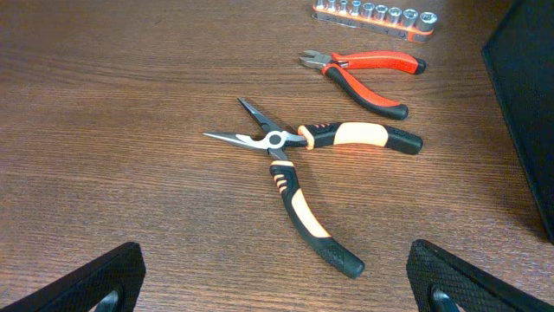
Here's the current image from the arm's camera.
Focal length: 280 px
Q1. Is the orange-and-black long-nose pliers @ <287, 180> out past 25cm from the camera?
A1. No.

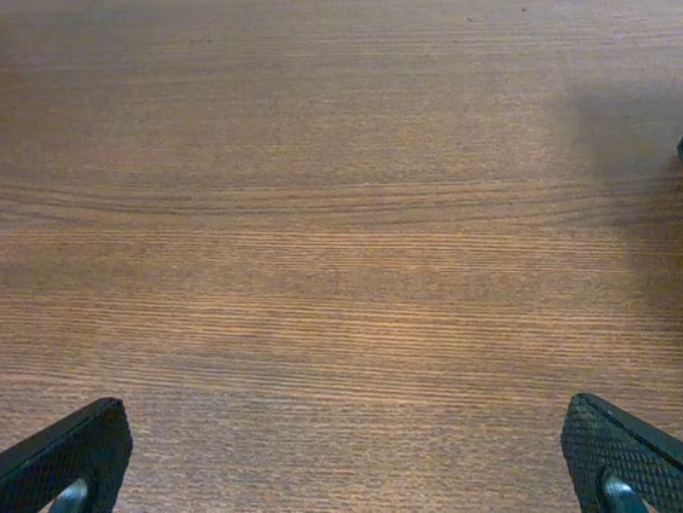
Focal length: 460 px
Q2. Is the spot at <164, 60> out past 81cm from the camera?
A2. No.

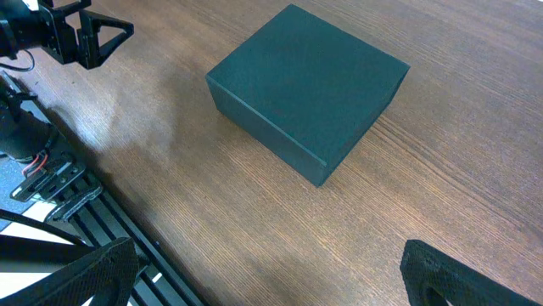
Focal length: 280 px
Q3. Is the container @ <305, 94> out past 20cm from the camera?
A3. Yes.

